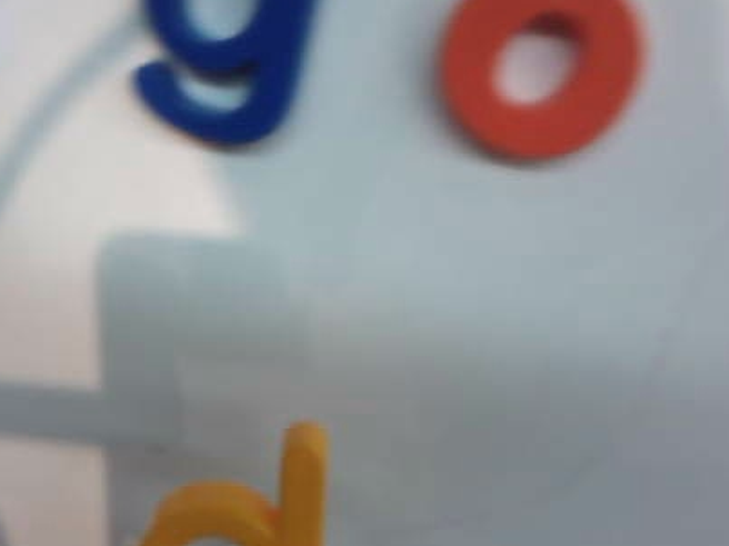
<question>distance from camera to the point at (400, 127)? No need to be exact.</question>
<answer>About 11 centimeters from the camera.</answer>
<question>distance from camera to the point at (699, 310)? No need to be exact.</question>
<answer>About 12 centimeters from the camera.</answer>
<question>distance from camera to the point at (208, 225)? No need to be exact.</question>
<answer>About 12 centimeters from the camera.</answer>
